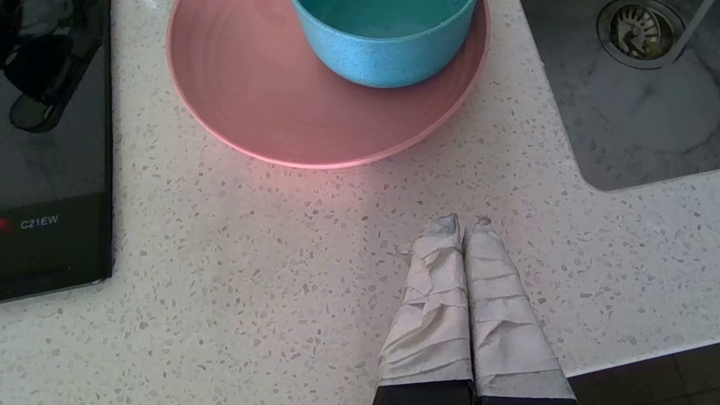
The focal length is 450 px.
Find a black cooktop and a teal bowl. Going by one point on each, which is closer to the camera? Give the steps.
Black cooktop: pixel (37, 138), depth ~ 28.8 cm
Teal bowl: pixel (385, 48), depth ~ 25.4 cm
Compare the depths: 25.4 < 28.8
Closer to the camera: teal bowl
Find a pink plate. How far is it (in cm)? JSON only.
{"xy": [262, 103], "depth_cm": 28.8}
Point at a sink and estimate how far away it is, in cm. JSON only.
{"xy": [659, 123], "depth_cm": 30.3}
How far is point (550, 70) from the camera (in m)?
0.31
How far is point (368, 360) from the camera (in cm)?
25.3
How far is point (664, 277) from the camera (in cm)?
27.1
